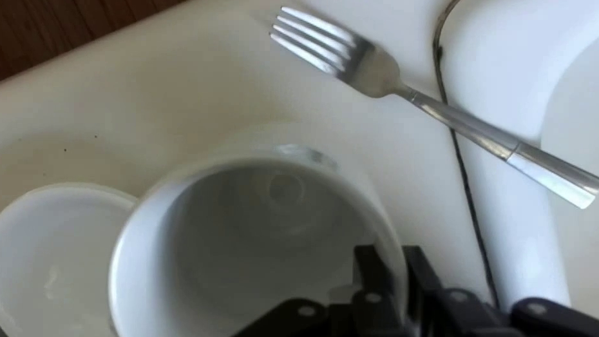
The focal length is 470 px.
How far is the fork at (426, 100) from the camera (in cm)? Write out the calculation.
Physical size ≈ 20.1 cm
Opposite edges: (277, 16), (594, 196)
Size in pixels = √((594 − 277)² + (196 − 16)²) = 365 px
Distance = focal length × physical size / size in pixels = 470 × 20.1 / 365 = 25.9 cm
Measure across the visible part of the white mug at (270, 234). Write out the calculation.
Physical size ≈ 9.2 cm
Opposite edges: (109, 286), (379, 200)
Size in pixels = √((379 − 109)² + (286 − 200)²) = 283 px
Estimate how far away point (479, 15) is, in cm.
24.5
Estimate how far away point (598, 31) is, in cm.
24.9
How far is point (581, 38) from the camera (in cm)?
24.9
